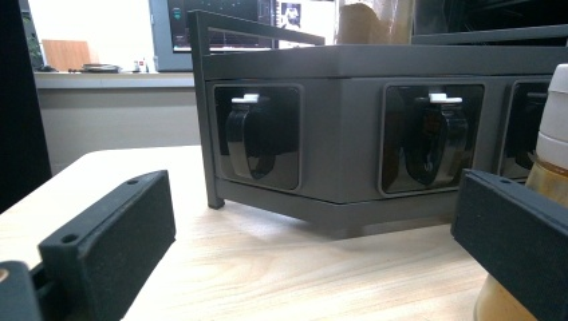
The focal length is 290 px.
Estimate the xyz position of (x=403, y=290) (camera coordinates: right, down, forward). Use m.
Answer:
(0.062, 0.068, 0.151)

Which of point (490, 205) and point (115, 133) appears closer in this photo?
point (490, 205)

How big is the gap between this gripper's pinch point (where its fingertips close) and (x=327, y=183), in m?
0.067

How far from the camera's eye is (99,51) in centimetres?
312.3

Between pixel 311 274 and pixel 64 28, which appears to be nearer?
pixel 311 274

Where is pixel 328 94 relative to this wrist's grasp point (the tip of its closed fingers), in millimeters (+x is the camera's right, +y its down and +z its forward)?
(16, -45, 51)

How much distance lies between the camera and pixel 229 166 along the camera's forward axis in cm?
21.9

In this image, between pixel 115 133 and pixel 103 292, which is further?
pixel 115 133

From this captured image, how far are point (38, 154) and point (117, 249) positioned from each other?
135.8 cm

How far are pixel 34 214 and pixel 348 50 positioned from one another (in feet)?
0.918

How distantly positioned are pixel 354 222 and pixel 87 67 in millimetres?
1659

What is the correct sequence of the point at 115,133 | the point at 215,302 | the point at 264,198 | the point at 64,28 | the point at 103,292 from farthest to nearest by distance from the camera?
the point at 64,28 → the point at 115,133 → the point at 264,198 → the point at 215,302 → the point at 103,292

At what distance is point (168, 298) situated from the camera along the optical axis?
0.478 feet

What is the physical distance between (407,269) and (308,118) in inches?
4.16

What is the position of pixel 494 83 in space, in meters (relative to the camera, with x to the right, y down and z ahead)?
(0.133, -0.049, 0.183)

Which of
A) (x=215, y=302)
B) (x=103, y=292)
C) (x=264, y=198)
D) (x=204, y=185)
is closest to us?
(x=103, y=292)

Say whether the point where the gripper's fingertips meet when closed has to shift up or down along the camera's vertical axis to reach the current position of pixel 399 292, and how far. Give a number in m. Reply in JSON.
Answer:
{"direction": "down", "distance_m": 0.060}

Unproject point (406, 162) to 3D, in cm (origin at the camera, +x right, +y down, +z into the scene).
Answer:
(7.6, 0.1, 18.0)

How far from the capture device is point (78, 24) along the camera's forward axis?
9.955 ft

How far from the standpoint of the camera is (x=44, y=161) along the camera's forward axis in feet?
3.608

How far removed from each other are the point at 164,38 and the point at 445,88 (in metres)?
1.878

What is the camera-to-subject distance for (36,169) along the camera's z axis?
108.9 cm

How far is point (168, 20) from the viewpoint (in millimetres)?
1704

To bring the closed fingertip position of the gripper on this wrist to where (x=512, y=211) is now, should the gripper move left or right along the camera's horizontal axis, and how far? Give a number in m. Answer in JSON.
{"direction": "right", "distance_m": 0.047}

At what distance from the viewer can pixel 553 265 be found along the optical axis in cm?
6.3

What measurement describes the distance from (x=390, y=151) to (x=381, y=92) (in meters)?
0.036

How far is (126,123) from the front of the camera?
146.6 centimetres
